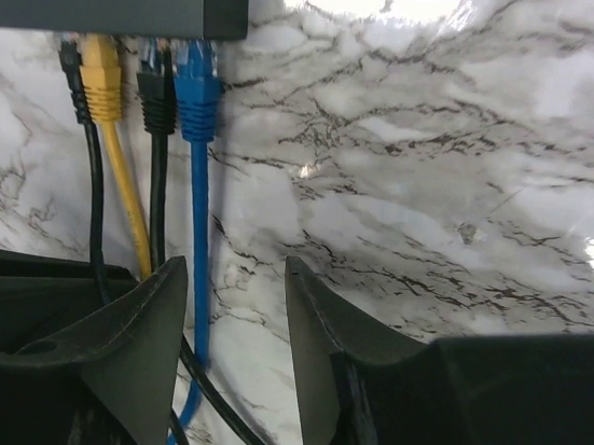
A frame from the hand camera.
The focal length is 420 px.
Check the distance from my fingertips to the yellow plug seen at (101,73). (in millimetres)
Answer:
About 89 millimetres straight-line.
